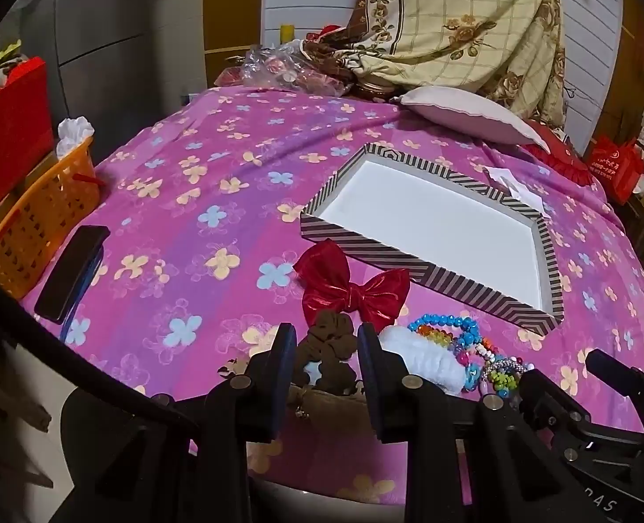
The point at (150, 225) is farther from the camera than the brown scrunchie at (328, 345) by 103 millimetres.
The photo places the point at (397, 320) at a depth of 255 millimetres.
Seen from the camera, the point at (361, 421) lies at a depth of 173 millimetres.
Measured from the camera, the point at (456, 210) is 377 millimetres away.
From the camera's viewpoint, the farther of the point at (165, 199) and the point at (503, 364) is the point at (165, 199).
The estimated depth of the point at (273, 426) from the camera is 66 millimetres.
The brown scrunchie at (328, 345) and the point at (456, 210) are 299 millimetres apart.
